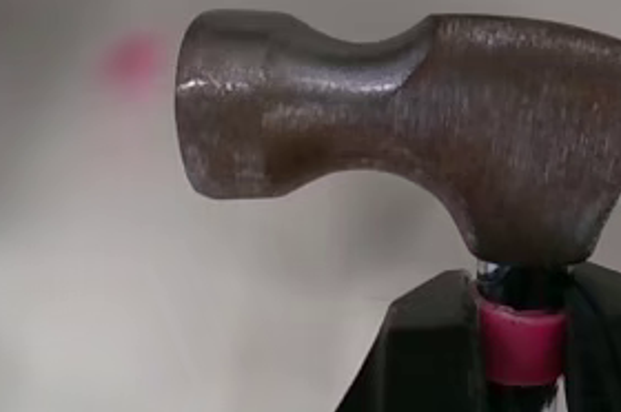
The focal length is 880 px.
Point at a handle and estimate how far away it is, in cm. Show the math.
Pixel: (524, 120)
Endpoints: (534, 263), (550, 22)
Apparent span = sqrt((550 - 534)^2 + (263 - 22)^2) = 242 px
Real span ≈ 2.4 cm
Depth = focal length * real span / apparent span = 880 * 2.4 / 242 = 8.7 cm
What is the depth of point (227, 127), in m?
0.085
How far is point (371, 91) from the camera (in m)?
0.085
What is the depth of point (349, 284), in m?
0.121
